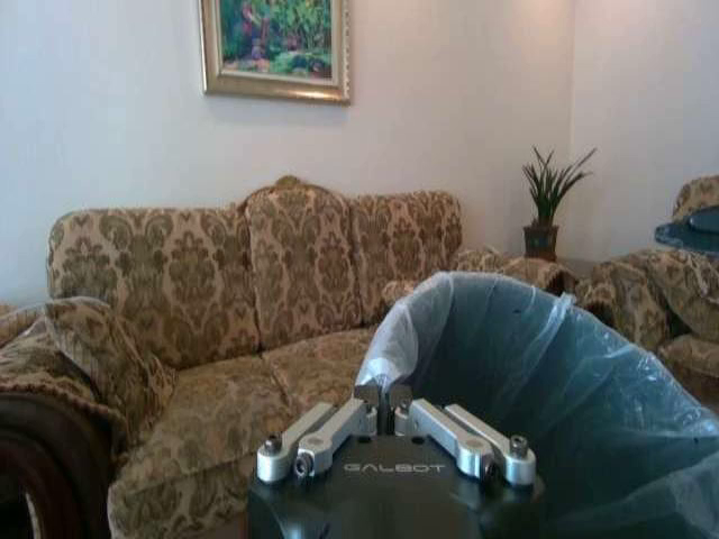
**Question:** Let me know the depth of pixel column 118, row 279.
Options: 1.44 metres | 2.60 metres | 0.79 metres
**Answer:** 1.44 metres

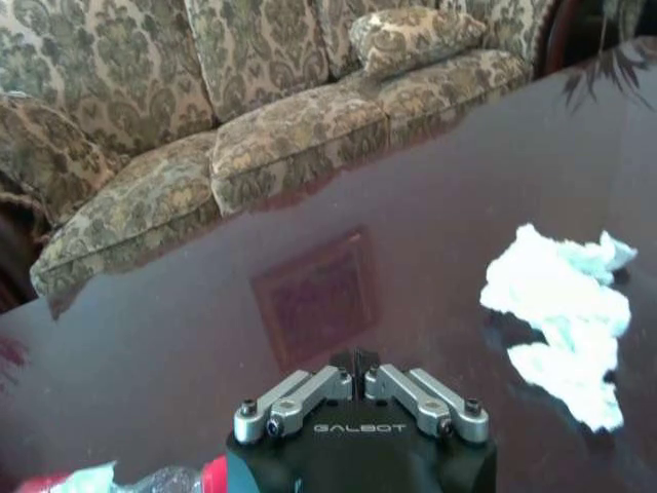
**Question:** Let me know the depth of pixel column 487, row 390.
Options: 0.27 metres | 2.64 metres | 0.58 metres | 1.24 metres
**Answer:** 0.27 metres

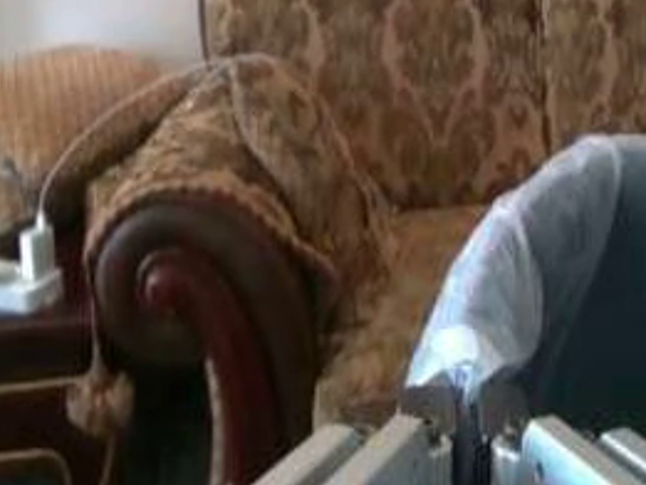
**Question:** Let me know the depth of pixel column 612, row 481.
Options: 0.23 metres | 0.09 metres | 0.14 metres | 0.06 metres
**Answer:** 0.14 metres

